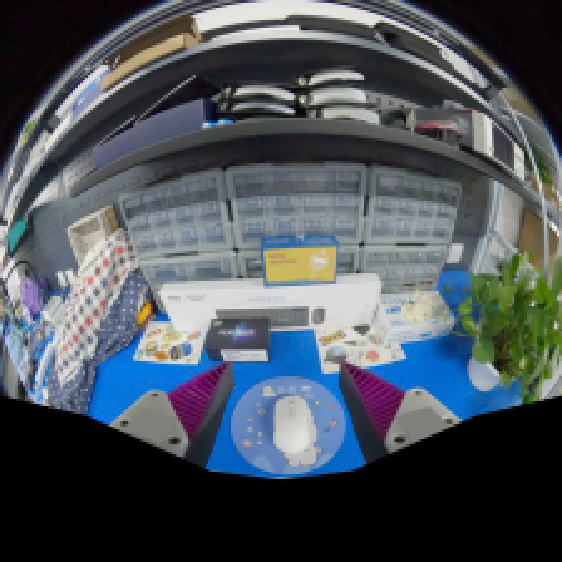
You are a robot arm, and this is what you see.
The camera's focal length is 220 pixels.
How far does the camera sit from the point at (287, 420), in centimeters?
I'd estimate 33.9 centimeters.
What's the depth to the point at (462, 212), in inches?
Looks like 21.9 inches.
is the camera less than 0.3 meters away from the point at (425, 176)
No
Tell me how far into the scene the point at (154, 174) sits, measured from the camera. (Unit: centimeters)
51.5 centimeters or so.
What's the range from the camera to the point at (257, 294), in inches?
Maybe 18.8 inches.
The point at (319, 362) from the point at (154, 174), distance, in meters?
It comes to 0.683 meters.
